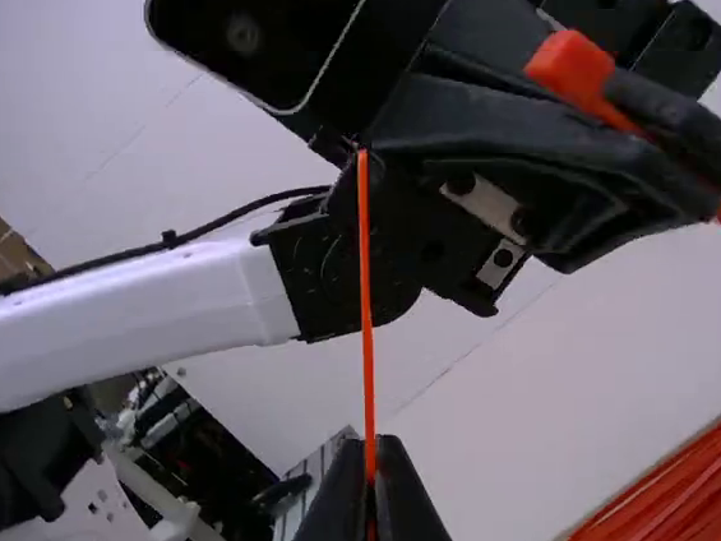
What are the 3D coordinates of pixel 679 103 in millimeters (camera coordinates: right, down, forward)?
(40, -21, 61)

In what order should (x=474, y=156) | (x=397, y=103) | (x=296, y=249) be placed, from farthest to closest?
(x=296, y=249)
(x=397, y=103)
(x=474, y=156)

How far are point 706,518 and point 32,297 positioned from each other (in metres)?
0.494

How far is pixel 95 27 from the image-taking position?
0.700 m

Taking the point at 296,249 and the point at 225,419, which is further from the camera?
the point at 225,419

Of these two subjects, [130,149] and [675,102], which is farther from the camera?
[130,149]

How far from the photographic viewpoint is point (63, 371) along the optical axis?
25.3 centimetres

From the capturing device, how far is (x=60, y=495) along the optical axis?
0.955 feet

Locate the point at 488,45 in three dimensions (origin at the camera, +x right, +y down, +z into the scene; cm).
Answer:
(2.6, -4.5, 10.1)

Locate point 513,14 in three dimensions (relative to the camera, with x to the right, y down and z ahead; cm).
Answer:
(3.0, -5.0, 9.8)

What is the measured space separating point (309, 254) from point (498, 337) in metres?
0.665

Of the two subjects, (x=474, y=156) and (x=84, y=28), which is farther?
(x=84, y=28)

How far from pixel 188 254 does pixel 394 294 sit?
0.339ft

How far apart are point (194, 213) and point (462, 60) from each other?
2.349 ft

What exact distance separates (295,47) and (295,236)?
4.06 inches

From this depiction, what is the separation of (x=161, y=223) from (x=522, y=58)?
2.477 ft

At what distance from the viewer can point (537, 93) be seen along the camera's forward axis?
0.086m

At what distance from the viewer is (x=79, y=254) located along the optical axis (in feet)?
2.527

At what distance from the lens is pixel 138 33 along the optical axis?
0.706 m

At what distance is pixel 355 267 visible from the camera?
0.221 m

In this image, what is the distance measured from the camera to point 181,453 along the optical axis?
182.8cm

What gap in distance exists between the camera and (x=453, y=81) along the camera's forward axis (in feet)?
0.379

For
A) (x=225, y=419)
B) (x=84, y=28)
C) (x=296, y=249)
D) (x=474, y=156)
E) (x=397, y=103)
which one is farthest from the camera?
(x=225, y=419)
